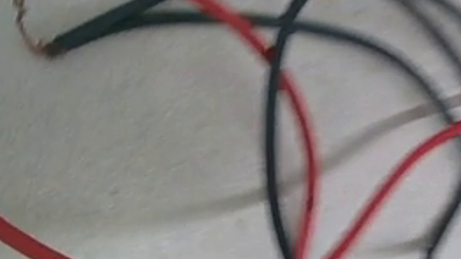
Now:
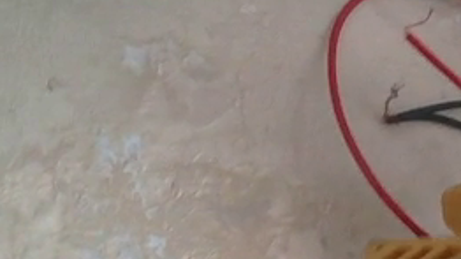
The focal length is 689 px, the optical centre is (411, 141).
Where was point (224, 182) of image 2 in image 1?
out of view
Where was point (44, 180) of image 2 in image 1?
out of view
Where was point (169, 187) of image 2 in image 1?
out of view
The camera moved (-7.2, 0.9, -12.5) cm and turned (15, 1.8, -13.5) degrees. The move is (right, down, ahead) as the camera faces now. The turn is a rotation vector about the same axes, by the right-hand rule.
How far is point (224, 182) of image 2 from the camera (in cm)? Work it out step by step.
Same point in image 1: out of view, so can't triangulate
Estimated depth ≈ 23.3 cm
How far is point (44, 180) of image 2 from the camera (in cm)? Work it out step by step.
Same point in image 1: out of view, so can't triangulate
Estimated depth ≈ 20.2 cm
